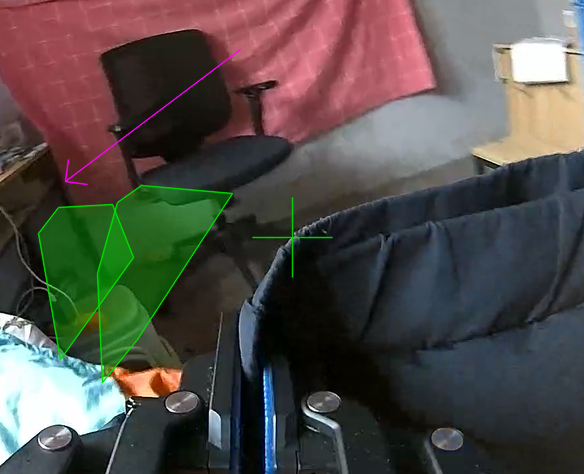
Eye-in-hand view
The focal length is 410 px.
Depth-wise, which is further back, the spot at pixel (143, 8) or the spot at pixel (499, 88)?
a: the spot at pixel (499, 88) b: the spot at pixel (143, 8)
a
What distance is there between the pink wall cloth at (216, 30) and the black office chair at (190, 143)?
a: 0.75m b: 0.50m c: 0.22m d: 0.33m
b
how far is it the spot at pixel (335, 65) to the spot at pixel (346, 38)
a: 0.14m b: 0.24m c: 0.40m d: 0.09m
a
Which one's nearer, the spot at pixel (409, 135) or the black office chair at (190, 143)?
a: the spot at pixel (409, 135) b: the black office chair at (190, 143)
b
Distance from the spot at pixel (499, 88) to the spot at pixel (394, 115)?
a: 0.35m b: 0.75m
b
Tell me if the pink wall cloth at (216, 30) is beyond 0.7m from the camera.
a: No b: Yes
b
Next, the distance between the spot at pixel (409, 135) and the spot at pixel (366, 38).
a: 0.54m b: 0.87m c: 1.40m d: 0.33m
a
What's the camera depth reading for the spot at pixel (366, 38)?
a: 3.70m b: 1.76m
b
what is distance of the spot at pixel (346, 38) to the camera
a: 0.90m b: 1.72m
b
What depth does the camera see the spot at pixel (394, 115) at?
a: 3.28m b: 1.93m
b
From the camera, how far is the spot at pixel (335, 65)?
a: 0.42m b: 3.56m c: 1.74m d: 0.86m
c
